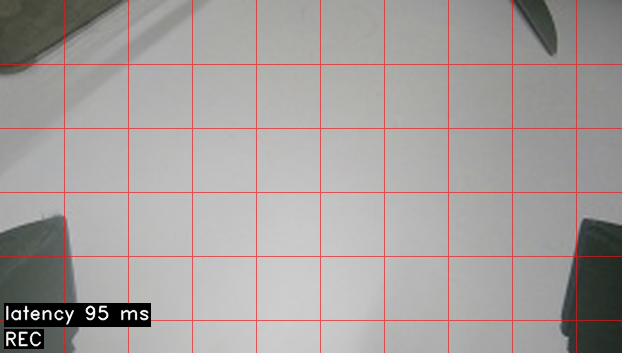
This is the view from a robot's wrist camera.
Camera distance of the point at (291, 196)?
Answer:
That's 18.1 cm.
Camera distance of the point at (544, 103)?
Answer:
The depth is 24.8 cm.
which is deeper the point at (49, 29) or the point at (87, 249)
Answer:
The more distant is the point at (49, 29).
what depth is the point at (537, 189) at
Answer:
It's 20.6 cm away.
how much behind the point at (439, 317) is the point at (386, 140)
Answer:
By about 5.2 cm.
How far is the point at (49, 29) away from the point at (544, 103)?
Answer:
Roughly 22.4 cm.
